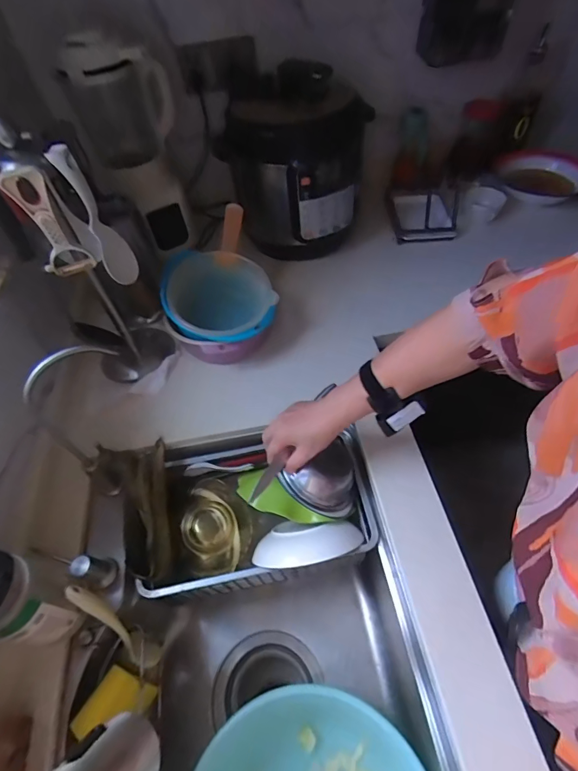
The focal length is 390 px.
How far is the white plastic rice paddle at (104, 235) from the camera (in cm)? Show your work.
Endpoints: (56, 144), (132, 284)
Real size ~ 22.9 cm
Size in the image = sqrt((132 - 56)**2 + (284 - 144)**2) = 159 px
Depth = focal length * real size / size in the image = 390 * 22.9 / 159 = 56.2 cm
